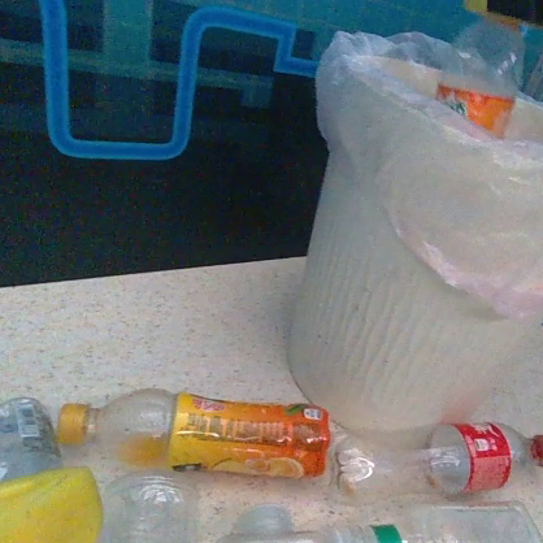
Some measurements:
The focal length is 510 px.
Reading the image from left to right, which do you come to first, the orange-capped bottle @ (148,428) or the thin plastic liner?
[A] the orange-capped bottle
[B] the thin plastic liner
=> A
If the photo were rotated 180 degrees, which side of the thin plastic liner would the orange-capped bottle @ (148,428) be on, right or left?
[A] right
[B] left
=> A
